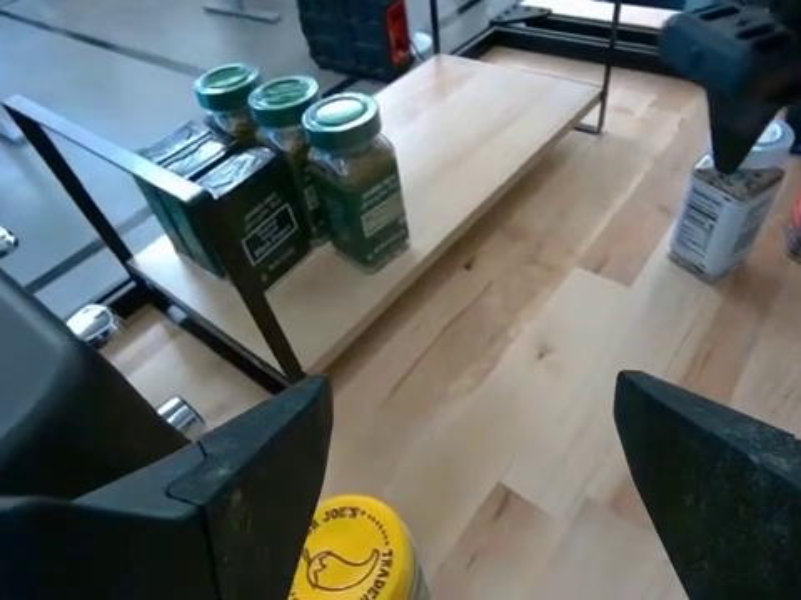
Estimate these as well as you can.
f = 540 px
Looking at the yellow-lidded jar @ (359, 565) and the green-lidded spice jar @ (352, 160), the one lying closer to the gripper's fingertips is the yellow-lidded jar.
Shifting the yellow-lidded jar @ (359, 565) onto where the green lid @ (341, 119) is means going, along the camera's axes, 23 mm to the left, 195 mm up and 121 mm forward.
